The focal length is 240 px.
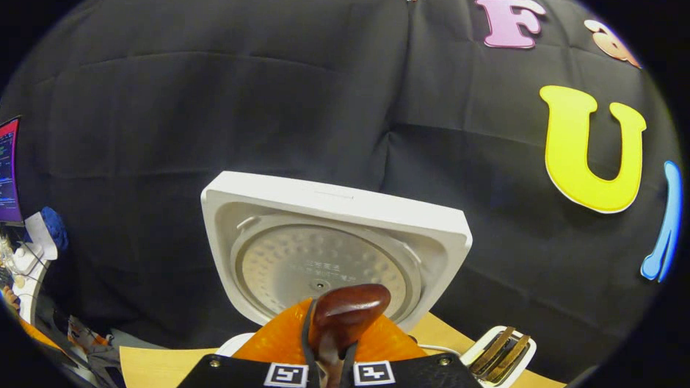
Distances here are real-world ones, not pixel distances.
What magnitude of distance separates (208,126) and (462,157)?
749mm

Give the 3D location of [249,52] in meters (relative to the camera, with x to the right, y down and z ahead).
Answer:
(-0.295, -0.524, 0.590)

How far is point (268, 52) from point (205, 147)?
0.407m

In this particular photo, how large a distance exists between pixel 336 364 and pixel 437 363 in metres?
0.047

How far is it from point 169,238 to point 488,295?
0.966 m

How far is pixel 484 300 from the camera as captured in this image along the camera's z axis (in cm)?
49.0

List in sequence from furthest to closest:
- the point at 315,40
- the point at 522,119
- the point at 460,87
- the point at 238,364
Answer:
the point at 315,40 > the point at 460,87 > the point at 522,119 > the point at 238,364

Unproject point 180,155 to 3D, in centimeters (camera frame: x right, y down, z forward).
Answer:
(-50.7, -14.2, 59.8)

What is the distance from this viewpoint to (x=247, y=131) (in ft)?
2.289

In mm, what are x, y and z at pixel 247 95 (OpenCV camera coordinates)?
(-307, -360, 650)

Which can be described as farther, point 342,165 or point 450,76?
point 342,165

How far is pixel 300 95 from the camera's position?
28.29 inches

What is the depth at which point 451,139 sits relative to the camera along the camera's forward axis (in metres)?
0.575

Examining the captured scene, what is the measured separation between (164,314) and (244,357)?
0.942 meters

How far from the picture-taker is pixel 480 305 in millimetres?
497

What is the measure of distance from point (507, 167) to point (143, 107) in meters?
1.037

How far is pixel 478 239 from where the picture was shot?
0.526m

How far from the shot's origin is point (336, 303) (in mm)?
81

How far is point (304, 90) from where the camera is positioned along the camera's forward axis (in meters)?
0.716

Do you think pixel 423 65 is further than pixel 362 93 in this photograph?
No

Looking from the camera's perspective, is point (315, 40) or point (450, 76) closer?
point (450, 76)

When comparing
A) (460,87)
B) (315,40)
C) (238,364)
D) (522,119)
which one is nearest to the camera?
(238,364)

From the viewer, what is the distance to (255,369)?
5.6cm
